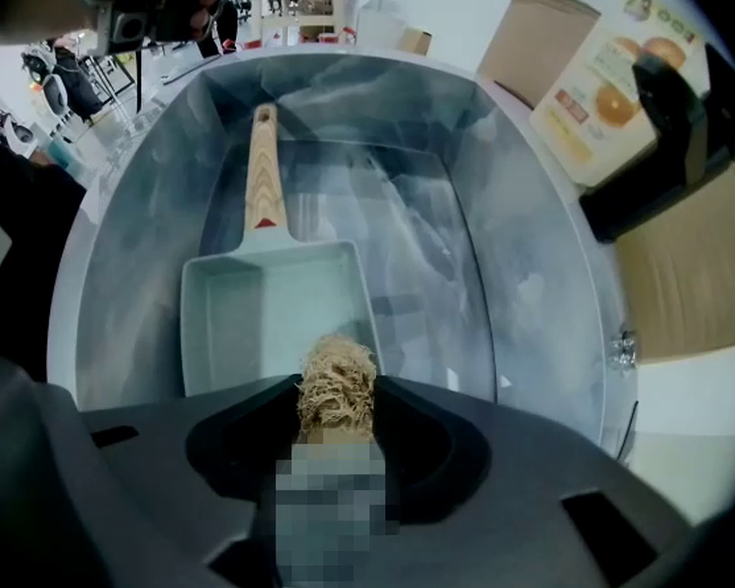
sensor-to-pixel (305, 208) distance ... 21.2 centimetres
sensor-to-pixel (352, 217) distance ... 22.2 centimetres
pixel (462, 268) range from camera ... 24.1 centimetres
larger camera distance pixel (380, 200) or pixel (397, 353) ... Pixel (380, 200)
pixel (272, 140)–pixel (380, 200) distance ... 14.4 centimetres
